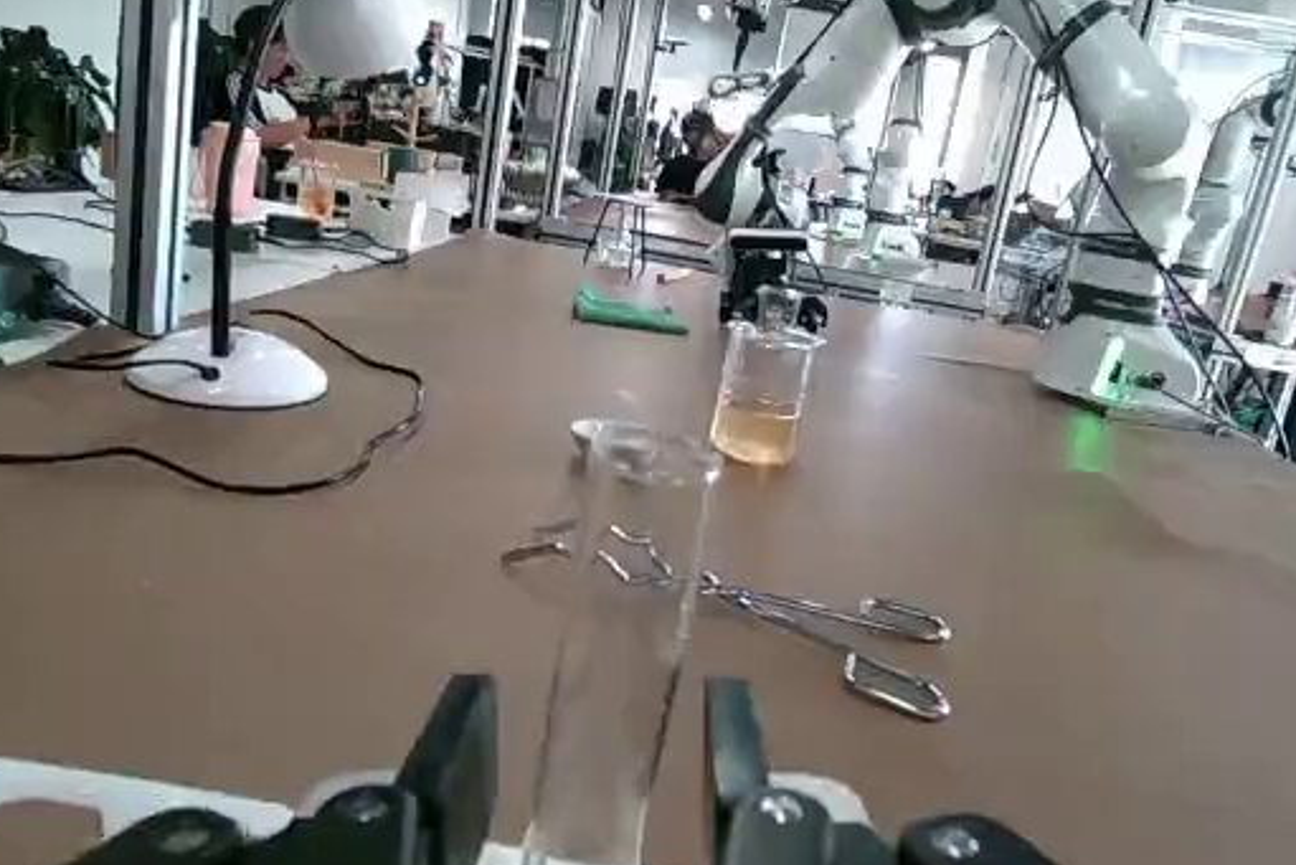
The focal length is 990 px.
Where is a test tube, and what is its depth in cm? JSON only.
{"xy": [632, 566], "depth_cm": 12.8}
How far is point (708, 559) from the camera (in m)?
0.56
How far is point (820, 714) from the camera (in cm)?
42.0
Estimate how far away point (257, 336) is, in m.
0.76
